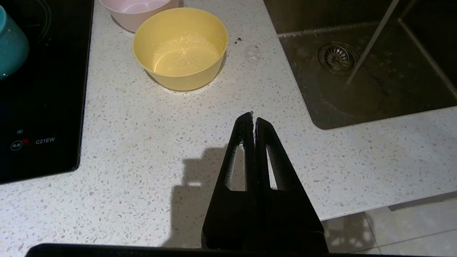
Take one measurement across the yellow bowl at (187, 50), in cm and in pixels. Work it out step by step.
Real size ≈ 12.1 cm
Endpoints: (156, 14), (212, 80)
Size in the image = √((212 - 156)² + (80 - 14)²) = 87 px
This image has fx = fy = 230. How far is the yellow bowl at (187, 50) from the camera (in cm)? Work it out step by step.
Distance = focal length × real size / size in the image = 230 × 12.1 / 87 = 32.0 cm
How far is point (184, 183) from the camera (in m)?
0.260
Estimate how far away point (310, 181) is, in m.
0.262
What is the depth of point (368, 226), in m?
0.979
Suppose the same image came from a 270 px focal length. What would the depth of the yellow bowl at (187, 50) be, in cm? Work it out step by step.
Distance = focal length × real size / size in the image = 270 × 12.1 / 87 = 37.6 cm
